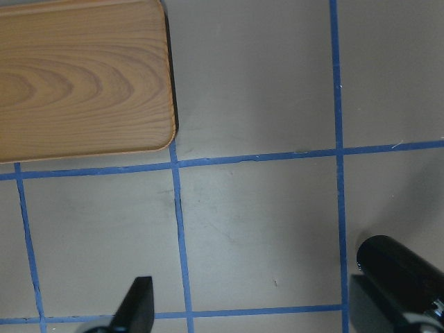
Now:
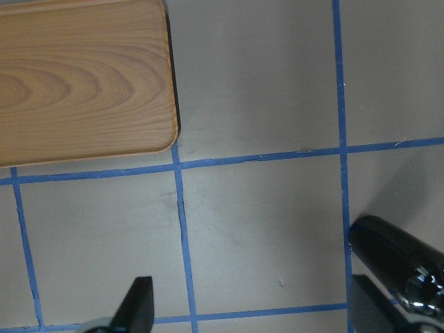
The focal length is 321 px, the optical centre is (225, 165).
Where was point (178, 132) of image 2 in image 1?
[176, 131]
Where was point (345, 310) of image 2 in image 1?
[340, 311]
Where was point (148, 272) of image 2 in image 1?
[146, 268]
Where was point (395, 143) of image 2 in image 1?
[392, 146]
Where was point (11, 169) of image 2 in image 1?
[15, 164]
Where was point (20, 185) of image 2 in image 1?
[23, 180]
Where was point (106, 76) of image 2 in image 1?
[107, 76]
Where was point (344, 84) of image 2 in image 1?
[341, 86]
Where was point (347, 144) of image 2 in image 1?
[344, 146]
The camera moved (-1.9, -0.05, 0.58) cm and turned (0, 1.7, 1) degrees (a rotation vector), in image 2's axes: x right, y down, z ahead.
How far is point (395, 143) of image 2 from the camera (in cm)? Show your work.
In image 1: (392, 146)
Lens distortion: small
Without the rotation = (392, 146) rotated by (0, -1.7, -1) degrees = (380, 143)
Disparity in x = 380 - 395 = -15 px
Pixels from centre = 380 - 225 = 155 px
Depth = (focal length · move right - pixels from centre · move ahead) / disparity = (321 · (-1.9) - 155 · 0.58) / (-15) = (-609.9 - 89.9) / (-15) = -699.8 / (-15) = 46.7 cm
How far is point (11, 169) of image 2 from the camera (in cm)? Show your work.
In image 1: (15, 164)
Lens distortion: small
Without the rotation = (15, 164) rotated by (0, -1.7, -1) degrees = (1, 168)
Disparity in x = 1 - 11 = -10 px
Pixels from centre = 1 - 225 = -224 px
Depth = (focal length · move right - pixels from centre · move ahead) / disparity = (321 · (-1.9) - (-224) · 0.58) / (-10) = (-609.9 - (-129.92)) / (-10) = -479.98 / (-10) = 48.0 cm
